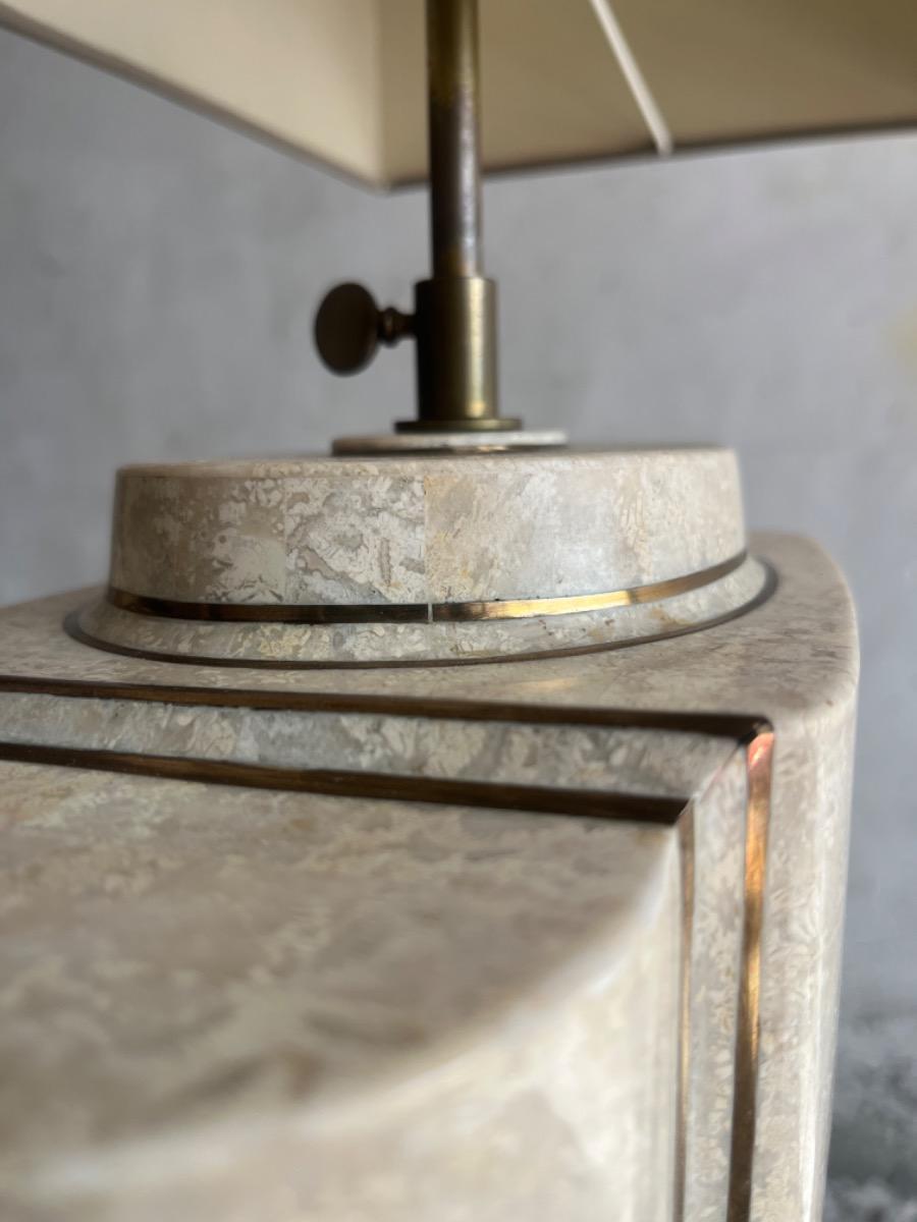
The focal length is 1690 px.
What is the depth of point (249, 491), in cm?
31.9
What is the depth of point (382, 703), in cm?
28.3
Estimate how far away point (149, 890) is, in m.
0.248
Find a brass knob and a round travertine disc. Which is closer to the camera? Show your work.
Brass knob: at (356, 328), depth ≈ 40.0 cm
Round travertine disc: at (421, 556), depth ≈ 31.4 cm
Depths: 31.4 < 40.0
Closer: round travertine disc
